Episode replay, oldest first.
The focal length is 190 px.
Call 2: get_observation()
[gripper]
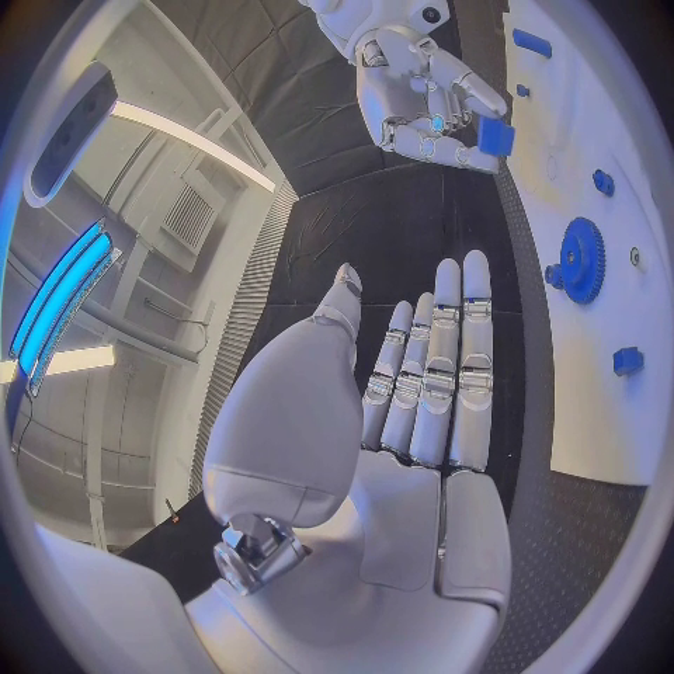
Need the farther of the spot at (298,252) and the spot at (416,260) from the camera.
spot at (298,252)
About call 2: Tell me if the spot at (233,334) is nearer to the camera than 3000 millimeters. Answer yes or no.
Yes
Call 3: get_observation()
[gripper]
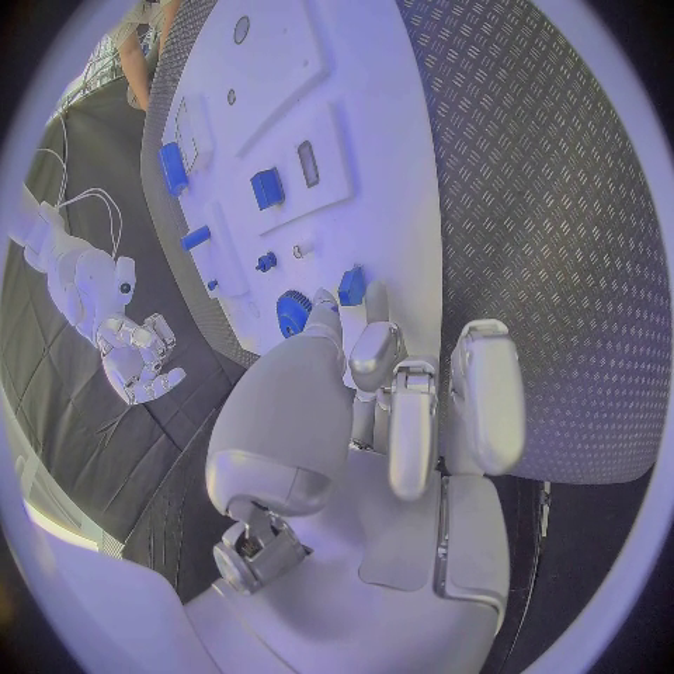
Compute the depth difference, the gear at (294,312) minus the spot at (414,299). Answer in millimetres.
61
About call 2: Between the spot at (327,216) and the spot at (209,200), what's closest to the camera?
spot at (327,216)
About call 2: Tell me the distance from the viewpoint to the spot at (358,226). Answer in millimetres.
943
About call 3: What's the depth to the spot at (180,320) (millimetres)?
846
